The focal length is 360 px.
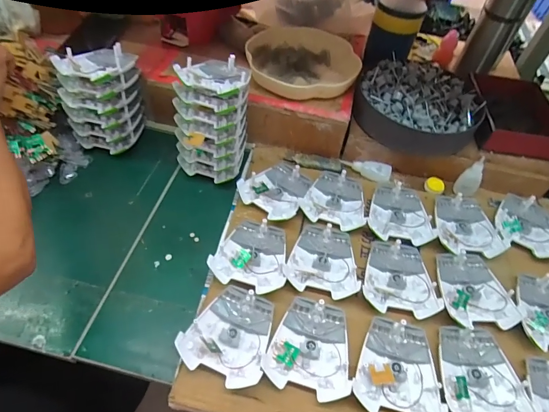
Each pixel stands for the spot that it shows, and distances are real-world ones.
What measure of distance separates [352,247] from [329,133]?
204 mm

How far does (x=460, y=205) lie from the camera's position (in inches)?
22.55

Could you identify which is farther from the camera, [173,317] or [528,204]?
[528,204]

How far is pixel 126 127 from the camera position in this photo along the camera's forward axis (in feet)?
1.971

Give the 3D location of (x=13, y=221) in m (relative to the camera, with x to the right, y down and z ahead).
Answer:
(-0.245, 0.014, 0.339)

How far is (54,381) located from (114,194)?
28.1 cm

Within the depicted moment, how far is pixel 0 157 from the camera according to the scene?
1.254 ft

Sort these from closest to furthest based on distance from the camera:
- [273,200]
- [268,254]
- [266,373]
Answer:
[266,373] → [268,254] → [273,200]

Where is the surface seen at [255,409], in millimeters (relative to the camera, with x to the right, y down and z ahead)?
(-21, 225, 393)

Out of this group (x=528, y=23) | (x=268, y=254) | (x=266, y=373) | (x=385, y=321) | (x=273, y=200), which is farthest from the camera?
(x=528, y=23)

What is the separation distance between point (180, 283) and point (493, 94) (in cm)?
64.1

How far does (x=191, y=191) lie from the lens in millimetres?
581

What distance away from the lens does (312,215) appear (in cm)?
54.8

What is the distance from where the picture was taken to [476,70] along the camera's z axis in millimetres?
673

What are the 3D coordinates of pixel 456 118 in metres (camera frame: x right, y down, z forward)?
(0.307, -0.148, 0.606)

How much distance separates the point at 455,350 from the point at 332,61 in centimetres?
53.0

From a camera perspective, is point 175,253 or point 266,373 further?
point 175,253

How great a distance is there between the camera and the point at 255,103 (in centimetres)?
59.4

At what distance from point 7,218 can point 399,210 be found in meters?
0.494

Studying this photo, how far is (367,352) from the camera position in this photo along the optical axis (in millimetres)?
427

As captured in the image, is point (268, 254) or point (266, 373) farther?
point (268, 254)

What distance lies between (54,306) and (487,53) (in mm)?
801

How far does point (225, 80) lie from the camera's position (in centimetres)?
52.7
